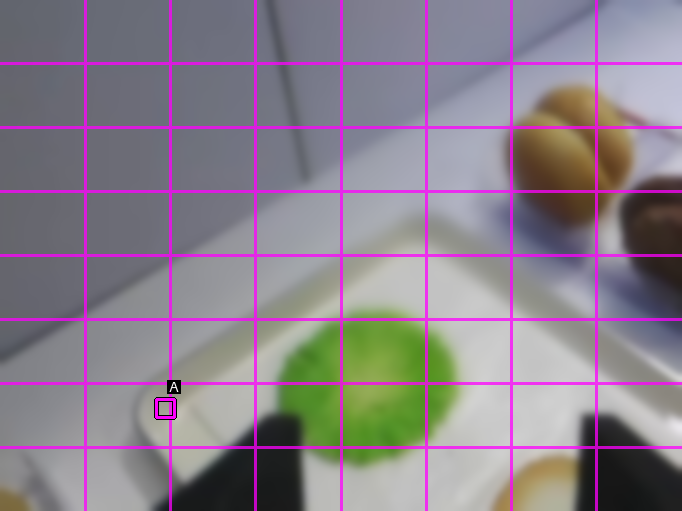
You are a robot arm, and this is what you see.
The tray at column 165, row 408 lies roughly 38.3 cm from the fingertips.
